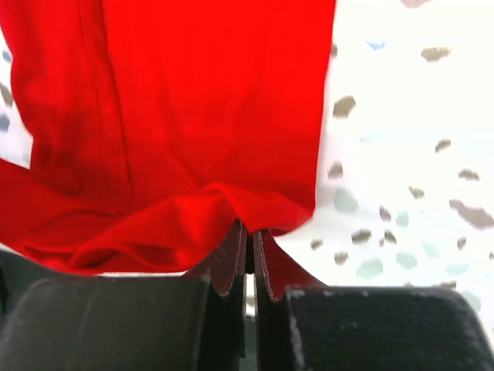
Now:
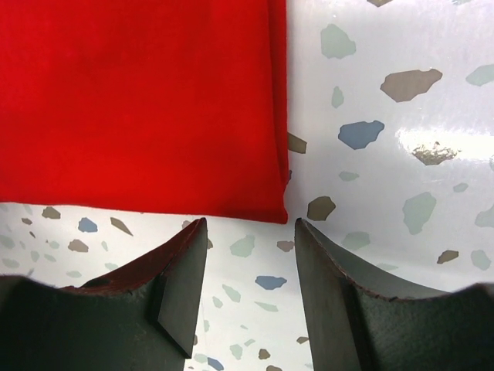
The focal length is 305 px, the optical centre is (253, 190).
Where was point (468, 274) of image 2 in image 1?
[459, 161]
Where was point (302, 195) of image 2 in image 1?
[331, 94]
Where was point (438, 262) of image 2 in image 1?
[436, 151]
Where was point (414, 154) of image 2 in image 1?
[420, 54]
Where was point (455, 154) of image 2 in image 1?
[450, 53]
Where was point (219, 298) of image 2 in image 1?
hidden
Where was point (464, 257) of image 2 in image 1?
[455, 145]
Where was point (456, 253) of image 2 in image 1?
[450, 141]
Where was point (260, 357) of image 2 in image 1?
hidden
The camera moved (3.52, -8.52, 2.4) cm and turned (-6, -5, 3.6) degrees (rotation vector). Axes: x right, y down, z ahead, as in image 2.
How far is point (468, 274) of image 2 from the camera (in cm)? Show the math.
Match in image 1: (459, 161)
Lens distortion: small
Corrected for the turn = (459, 161) rotated by (6, 5, -3.6) degrees = (501, 110)
Disparity in y = 110 - 274 = -164 px
Pixels from centre = 110 - 190 = -80 px
Depth = (focal length · move down - pixels from centre · move ahead) / disparity = (305 · (-8.52) - (-80) · 2.4) / (-164) = (-2598.6 - (-192)) / (-164) = -2406.6 / (-164) = 14.7 cm
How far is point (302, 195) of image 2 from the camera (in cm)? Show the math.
Match in image 1: (331, 94)
Lens distortion: small
Corrected for the turn = (331, 94) rotated by (6, 5, -3.6) degrees = (356, 48)
Disparity in y = 48 - 195 = -147 px
Pixels from centre = 48 - 190 = -142 px
Depth = (focal length · move down - pixels from centre · move ahead) / disparity = (305 · (-8.52) - (-142) · 2.4) / (-147) = (-2598.6 - (-340.8)) / (-147) = -2257.8 / (-147) = 15.4 cm
